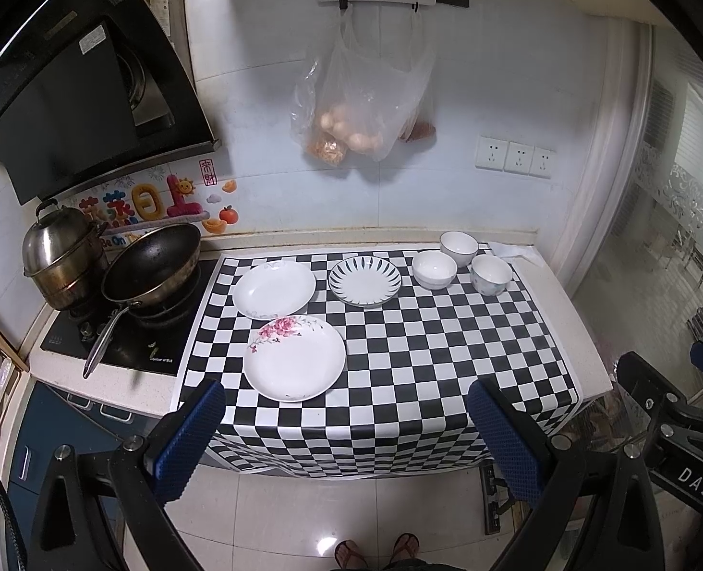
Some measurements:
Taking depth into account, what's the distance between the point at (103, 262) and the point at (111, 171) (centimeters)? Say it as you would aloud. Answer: twenty-eight centimetres
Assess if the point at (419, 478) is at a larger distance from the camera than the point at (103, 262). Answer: yes
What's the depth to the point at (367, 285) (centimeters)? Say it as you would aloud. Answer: seventy-two centimetres
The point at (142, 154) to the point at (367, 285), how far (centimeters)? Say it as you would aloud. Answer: sixty-seven centimetres
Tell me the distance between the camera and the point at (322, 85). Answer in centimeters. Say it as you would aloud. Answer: fifty-two centimetres
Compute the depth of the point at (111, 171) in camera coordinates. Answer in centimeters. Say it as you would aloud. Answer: fifty-six centimetres
